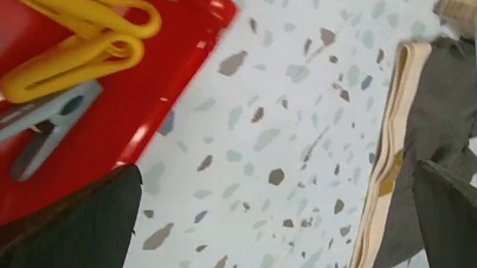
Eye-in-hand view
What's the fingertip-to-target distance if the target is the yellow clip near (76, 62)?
Around 10.2 centimeters, I'd say.

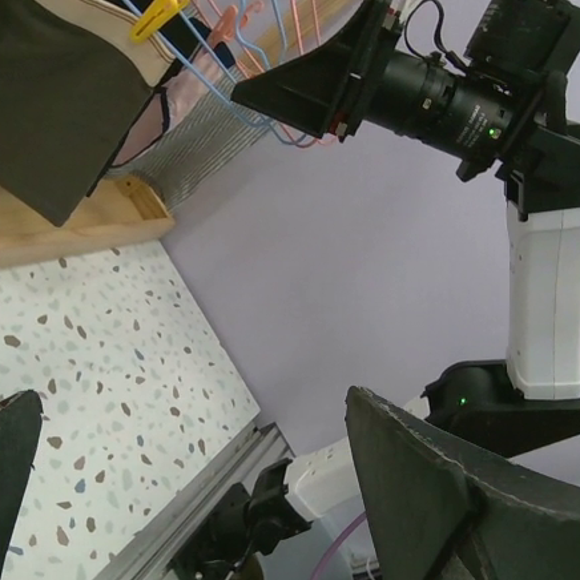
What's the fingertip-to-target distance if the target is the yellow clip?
Around 35.7 centimeters, I'd say.

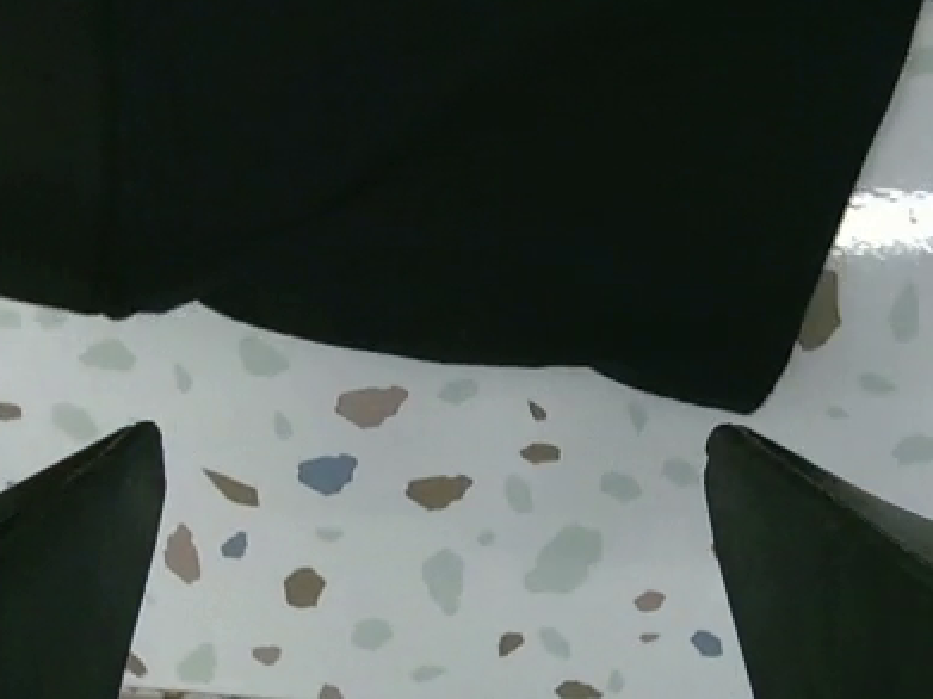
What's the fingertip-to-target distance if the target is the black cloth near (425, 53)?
Around 10.2 centimeters, I'd say.

